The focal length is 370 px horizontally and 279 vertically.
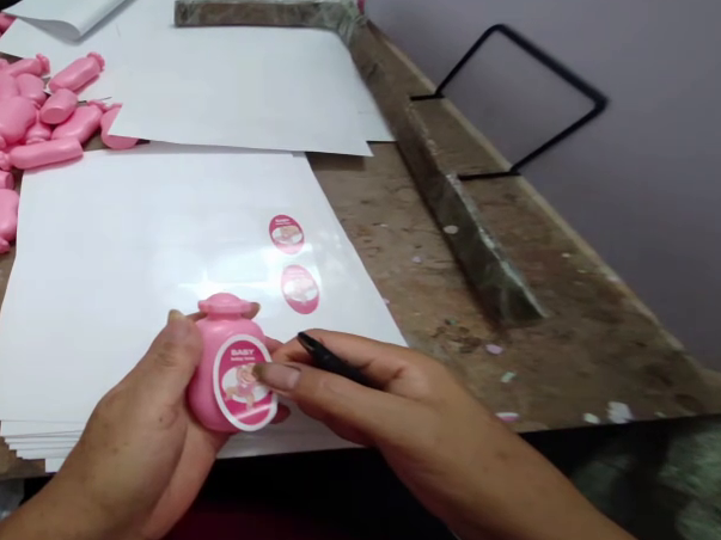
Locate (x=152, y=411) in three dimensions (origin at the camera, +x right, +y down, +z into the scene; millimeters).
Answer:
(-73, 78, 138)

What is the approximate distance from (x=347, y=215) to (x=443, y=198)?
0.07 meters

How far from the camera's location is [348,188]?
1.283 feet

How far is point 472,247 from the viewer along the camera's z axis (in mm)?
362

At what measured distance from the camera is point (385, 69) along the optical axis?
0.45m

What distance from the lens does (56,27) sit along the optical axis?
373 mm

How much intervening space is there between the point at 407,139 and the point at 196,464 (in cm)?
39.6

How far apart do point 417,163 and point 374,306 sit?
18.6 centimetres

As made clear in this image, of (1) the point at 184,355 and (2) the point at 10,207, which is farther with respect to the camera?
(2) the point at 10,207

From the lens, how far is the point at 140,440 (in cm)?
12.9

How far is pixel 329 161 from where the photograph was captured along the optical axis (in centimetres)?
40.5

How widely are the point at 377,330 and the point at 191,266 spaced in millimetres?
141

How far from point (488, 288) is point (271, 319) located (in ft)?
0.52

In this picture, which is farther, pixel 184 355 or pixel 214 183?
pixel 214 183

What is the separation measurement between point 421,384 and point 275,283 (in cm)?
13.0

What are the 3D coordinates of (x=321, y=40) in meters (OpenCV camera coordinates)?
(-0.036, -0.374, 0.505)

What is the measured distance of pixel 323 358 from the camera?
0.592 ft

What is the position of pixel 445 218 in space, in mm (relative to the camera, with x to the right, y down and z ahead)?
(60, -56, 388)

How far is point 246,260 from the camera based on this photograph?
11.41 inches

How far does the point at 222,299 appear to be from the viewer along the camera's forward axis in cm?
18.4
